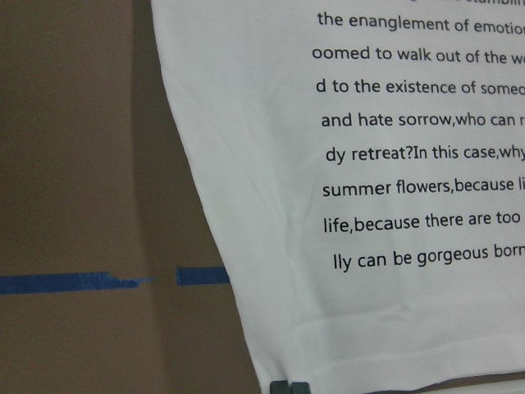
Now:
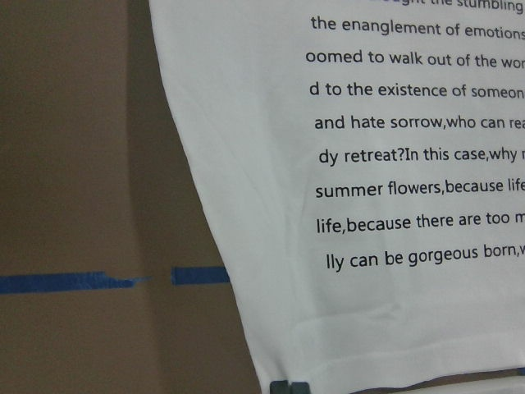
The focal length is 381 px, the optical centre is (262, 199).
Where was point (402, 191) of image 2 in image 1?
[411, 190]
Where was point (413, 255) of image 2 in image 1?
[421, 255]
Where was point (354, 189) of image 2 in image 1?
[362, 187]
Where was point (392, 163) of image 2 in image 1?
[400, 162]
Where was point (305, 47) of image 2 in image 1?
[311, 43]
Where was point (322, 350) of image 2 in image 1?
[330, 352]
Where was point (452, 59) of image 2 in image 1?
[461, 55]
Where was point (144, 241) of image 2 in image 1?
[149, 241]
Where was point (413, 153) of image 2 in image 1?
[422, 151]
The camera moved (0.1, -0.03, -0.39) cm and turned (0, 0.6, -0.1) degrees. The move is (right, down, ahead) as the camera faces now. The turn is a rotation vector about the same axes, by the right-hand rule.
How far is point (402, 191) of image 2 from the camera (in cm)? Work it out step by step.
In image 1: (411, 190)
Lens distortion: small
With the camera's turn undone = (411, 190) rotated by (0, -0.6, 0.1) degrees = (406, 190)
Shift in x = 406 − 402 = 4 px, too small to triangulate
Depth ≈ 24.9 cm
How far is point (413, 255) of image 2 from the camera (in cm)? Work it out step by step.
In image 1: (421, 255)
Lens distortion: small
With the camera's turn undone = (421, 255) rotated by (0, -0.6, 0.1) degrees = (416, 255)
Shift in x = 416 − 413 = 3 px, too small to triangulate
Depth ≈ 24.7 cm
